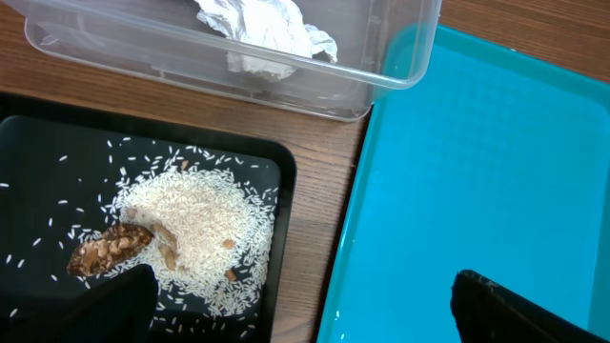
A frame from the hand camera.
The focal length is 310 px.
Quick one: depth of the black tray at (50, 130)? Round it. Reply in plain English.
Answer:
The black tray lies at roughly 27 cm from the camera.
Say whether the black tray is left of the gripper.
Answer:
Yes.
